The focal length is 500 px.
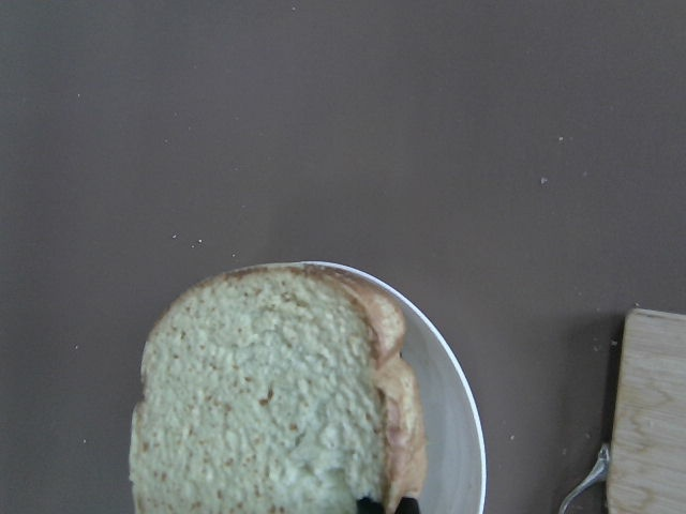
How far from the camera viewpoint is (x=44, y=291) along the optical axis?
0.48 metres

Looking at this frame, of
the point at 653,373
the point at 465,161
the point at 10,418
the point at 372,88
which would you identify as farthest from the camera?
the point at 10,418

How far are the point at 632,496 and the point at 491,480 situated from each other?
67 mm

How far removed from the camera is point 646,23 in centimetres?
23.5

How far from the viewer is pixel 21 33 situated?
0.53 metres

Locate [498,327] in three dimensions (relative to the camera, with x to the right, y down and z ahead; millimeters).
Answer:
(81, 38, 260)

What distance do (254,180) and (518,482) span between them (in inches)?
9.77

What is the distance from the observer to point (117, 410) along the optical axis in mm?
411

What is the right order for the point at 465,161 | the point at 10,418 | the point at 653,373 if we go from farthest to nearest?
the point at 10,418 → the point at 465,161 → the point at 653,373

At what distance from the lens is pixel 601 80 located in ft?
0.80

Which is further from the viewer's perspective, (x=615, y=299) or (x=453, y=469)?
(x=453, y=469)

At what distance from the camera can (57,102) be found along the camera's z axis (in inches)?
19.16

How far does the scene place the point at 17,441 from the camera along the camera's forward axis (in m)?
0.48

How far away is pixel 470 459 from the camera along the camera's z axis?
24.4cm

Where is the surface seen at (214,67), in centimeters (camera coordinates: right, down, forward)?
(-9.9, -14.4, 38.0)

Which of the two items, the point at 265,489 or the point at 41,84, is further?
the point at 41,84

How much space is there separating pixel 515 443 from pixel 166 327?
0.594 ft

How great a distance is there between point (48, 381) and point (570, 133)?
48.0cm

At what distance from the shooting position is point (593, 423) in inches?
9.25

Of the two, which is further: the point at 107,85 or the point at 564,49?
the point at 107,85

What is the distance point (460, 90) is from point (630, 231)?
11.7cm

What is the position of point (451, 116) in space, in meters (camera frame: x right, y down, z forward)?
(0.061, -0.079, 0.281)

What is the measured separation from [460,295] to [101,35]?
410 mm
